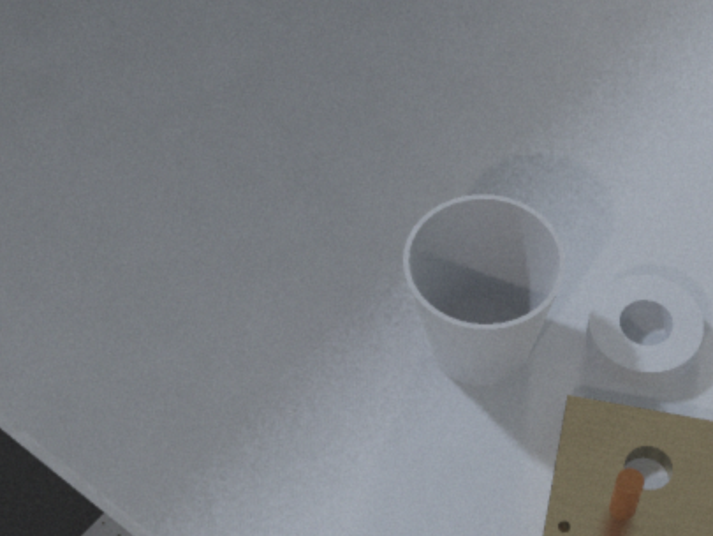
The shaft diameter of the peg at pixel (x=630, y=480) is 15 millimetres.
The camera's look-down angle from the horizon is 56 deg.
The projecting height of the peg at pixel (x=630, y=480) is 35 millimetres.
